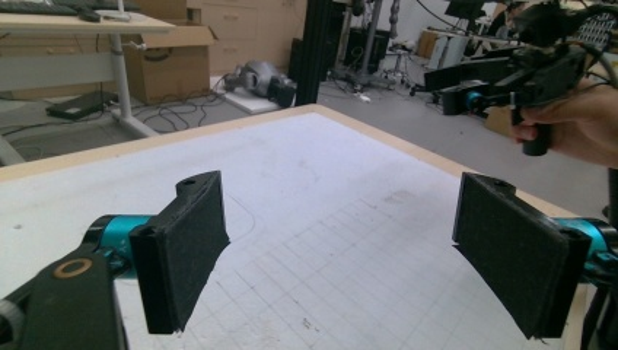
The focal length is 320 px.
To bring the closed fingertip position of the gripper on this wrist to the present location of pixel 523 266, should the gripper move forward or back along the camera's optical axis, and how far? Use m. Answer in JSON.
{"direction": "back", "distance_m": 0.040}

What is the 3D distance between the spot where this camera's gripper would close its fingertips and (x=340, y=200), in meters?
0.303

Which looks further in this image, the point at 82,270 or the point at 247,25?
the point at 247,25

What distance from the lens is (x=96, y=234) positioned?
7.7cm

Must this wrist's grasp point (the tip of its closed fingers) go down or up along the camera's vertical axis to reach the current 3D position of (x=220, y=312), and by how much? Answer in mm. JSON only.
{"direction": "down", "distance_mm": 104}

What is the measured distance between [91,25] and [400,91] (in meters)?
3.274

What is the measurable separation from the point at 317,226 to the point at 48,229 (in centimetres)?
26.5

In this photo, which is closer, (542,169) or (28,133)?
(28,133)

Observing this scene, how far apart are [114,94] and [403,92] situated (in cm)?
296.1

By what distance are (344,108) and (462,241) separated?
9.561 feet

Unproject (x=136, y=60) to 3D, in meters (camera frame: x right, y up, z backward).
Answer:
(-1.151, 0.760, -2.103)

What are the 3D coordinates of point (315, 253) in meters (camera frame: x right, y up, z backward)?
(0.008, -0.081, -0.322)

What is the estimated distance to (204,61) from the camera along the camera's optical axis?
2420mm

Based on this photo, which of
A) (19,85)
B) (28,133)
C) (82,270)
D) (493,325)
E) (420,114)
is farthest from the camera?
(420,114)

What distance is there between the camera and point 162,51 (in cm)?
214.4

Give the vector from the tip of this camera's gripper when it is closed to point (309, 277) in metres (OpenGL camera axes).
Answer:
(-0.009, -0.090, -0.181)

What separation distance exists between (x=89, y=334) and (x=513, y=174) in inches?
103.24

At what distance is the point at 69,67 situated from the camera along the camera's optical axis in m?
1.557

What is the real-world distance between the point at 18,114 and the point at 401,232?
240.2 cm

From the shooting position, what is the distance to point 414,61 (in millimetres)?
4201

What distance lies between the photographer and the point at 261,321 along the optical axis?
0.248 metres

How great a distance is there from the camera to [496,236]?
0.082m

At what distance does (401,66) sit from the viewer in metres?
4.018

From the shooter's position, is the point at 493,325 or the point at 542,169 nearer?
the point at 493,325

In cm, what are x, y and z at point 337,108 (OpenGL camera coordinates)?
(27.1, 59.7, -290.0)

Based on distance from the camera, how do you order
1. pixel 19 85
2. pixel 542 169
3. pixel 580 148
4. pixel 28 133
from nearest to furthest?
pixel 580 148
pixel 19 85
pixel 28 133
pixel 542 169

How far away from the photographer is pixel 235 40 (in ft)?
9.366
